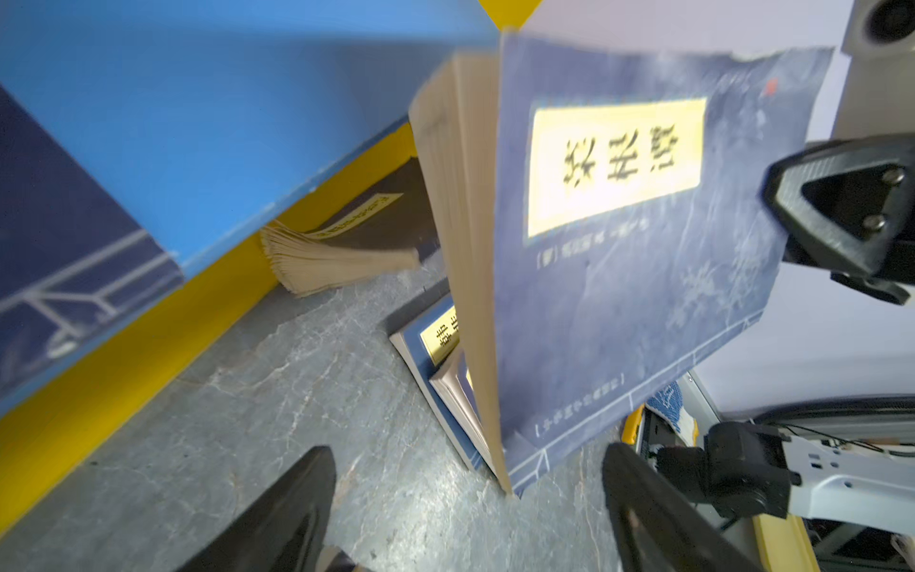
(1) Taking the camera as the origin, where is the yellow label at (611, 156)? Express it as x, y, z in centimetres along x right, y down, z forward.
Solution: (4.2, -3.3, 9.1)
(2) What is the vector from the point where the gripper's fingertips close together to the top navy book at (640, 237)? Camera axes: x right, y down, z forward. Unit: centimetres.
Solution: (6.0, -6.5, 1.4)
